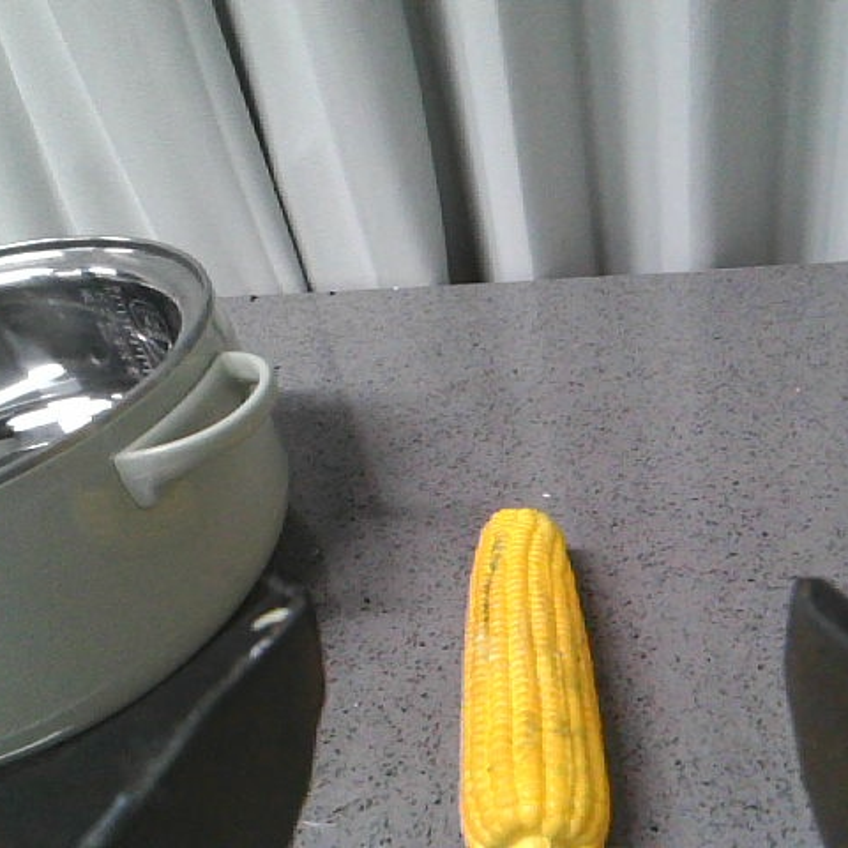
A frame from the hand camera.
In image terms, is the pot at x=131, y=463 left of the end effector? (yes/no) yes
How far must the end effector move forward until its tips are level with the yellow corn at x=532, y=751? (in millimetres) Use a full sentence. The forward offset of the yellow corn at x=532, y=751 from the gripper's fingertips along the tool axis is 121 millimetres.
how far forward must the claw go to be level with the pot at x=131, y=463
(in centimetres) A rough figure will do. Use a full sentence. The approach depth from the fingertips to the pot at x=131, y=463 is about 19 centimetres.
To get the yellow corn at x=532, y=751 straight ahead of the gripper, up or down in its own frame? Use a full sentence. To aim directly at the yellow corn at x=532, y=751, the end effector must shift, in its own frame, down.
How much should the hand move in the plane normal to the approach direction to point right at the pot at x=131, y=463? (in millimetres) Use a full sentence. The in-plane displacement from the gripper axis to the pot at x=131, y=463 amounts to 146 millimetres left and 57 millimetres down.
